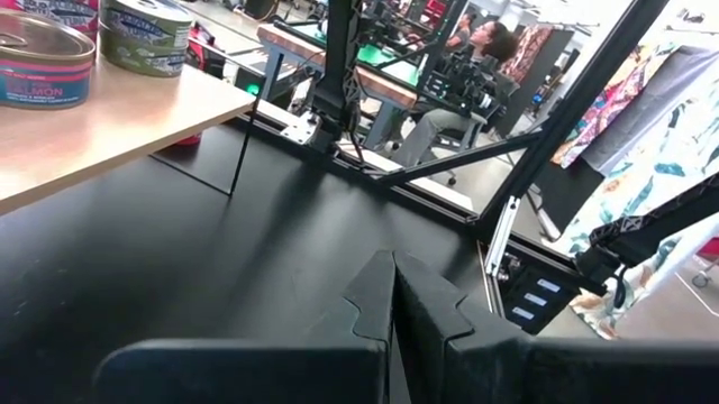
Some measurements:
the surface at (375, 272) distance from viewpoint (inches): 3.5
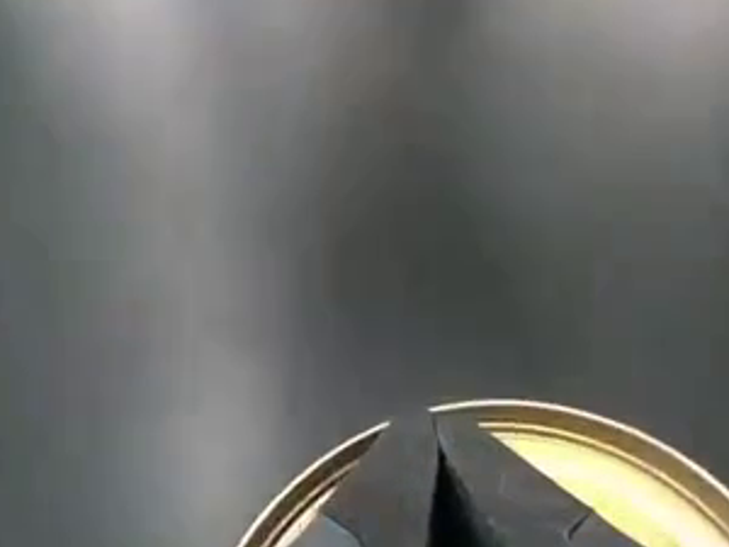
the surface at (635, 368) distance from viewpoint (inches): 5.7
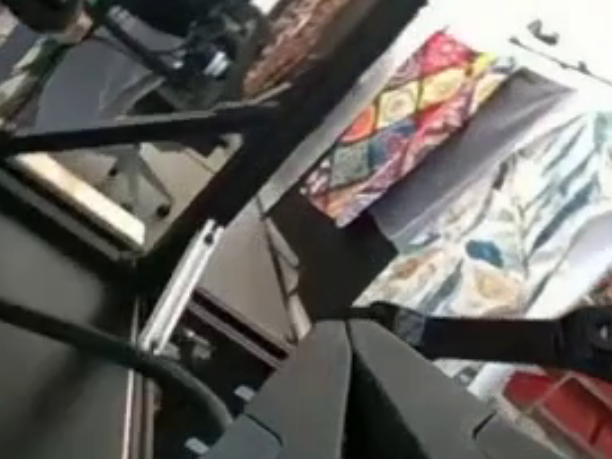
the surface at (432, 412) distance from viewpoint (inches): 3.0
